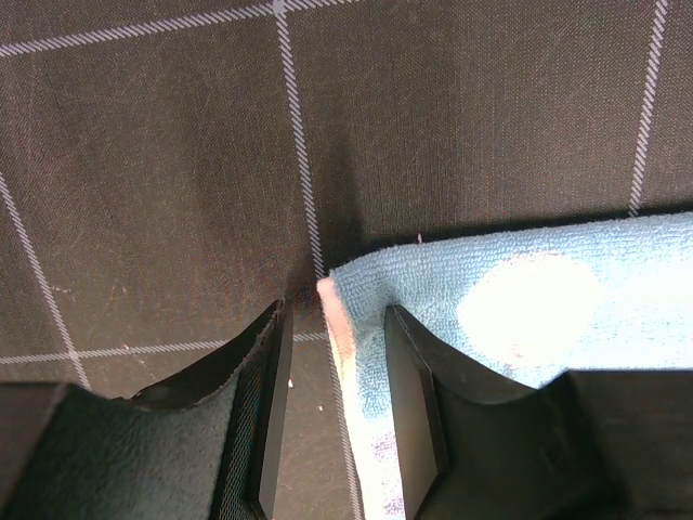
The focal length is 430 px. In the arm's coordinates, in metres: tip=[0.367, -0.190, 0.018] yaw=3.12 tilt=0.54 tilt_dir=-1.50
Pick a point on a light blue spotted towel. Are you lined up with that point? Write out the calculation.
Light blue spotted towel: pixel (537, 303)
Spot straight below the gripper: (338, 314)
Offset right in the picture ≈ 0.069 m
Offset up in the picture ≈ 0.005 m
Picture right, in the arm's axes = (cos(yaw), sin(yaw)) = (cos(3.12), sin(3.12)) = (-1.000, 0.022)
Picture up, in the arm's axes = (-sin(yaw), cos(yaw)) = (-0.022, -1.000)
Move = offset right * picture right + offset up * picture up = 0.069 * (-1.000, 0.022) + 0.005 * (-0.022, -1.000) = (-0.069, -0.003) m
Target = tip + move = (0.367, -0.190) + (-0.069, -0.003) = (0.298, -0.193) m
Distance to move = sqrt((-0.069)^2 + (-0.003)^2) = 0.069 m
Lined up (within 0.02 m)? 0.069 >= 0.02, so no
